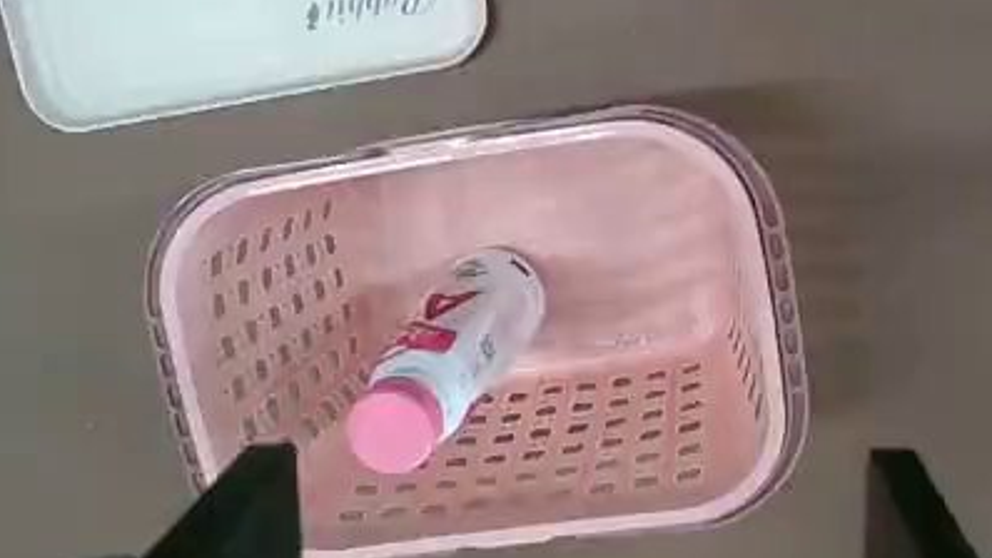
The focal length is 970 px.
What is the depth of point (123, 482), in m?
0.658
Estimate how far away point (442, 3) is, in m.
0.590
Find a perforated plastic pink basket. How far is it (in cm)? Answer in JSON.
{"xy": [611, 427], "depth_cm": 54.3}
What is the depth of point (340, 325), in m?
0.590
